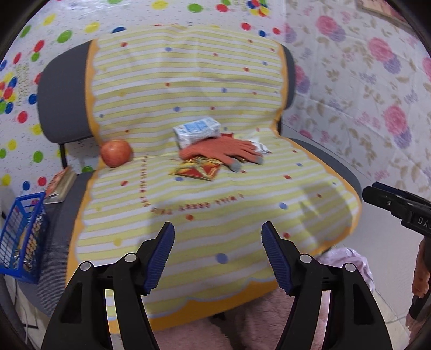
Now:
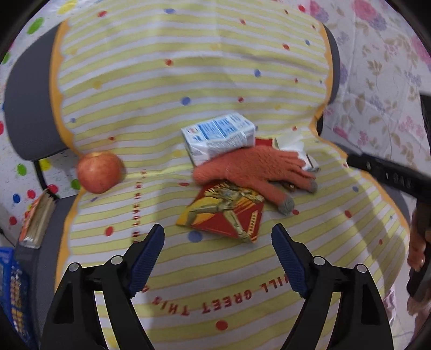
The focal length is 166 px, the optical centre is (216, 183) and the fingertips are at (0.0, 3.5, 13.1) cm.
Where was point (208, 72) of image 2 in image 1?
[191, 91]
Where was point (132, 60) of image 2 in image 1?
[145, 81]
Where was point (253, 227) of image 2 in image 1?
[212, 173]
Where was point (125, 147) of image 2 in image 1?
[135, 138]
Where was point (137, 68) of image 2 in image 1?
[148, 87]
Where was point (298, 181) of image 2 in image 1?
[247, 156]
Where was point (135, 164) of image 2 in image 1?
[141, 149]
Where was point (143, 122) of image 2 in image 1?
[149, 121]
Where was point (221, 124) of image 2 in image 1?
[199, 124]
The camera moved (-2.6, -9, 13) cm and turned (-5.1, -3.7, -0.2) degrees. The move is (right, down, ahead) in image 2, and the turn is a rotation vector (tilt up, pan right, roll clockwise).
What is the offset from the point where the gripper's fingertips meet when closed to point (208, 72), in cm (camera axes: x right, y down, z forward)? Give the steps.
Match in image 1: (191, 91)
Lens distortion: too large to triangulate
Estimated depth ≈ 21.3 cm
Right of the camera ≈ -1.3 cm
Down from the camera ≈ -16.9 cm
Offset = (right, down, depth) - fingertips = (-1.3, -16.9, 21.3) - (0.0, 3.5, 13.1) = (-1.3, -20.4, 8.2) cm
Between the fingers? no
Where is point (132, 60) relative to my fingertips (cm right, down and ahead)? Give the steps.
Match in image 1: (145, 81)
Lens distortion: large, but it has little effect on this depth
Without the rotation = (145, 81) rotated by (5.1, 3.7, 0.2) degrees = (154, 62)
Disparity in x = 154 - 132 = 22 px
Pixels from centre = 154 - 216 = -62 px
Depth = (focal length · move right - pixels from centre · move ahead) / disparity = (166 · (-2.6) - (-62) · 13) / 22 = (-431.6 - (-806)) / 22 = 374.4 / 22 = 17.0 cm
Right of the camera ≈ -12.4 cm
Down from the camera ≈ -18.2 cm
Offset = (right, down, depth) - fingertips = (-12.4, -18.2, 17.0) - (0.0, 3.5, 13.1) = (-12.4, -21.7, 3.9) cm
Between the fingers? no
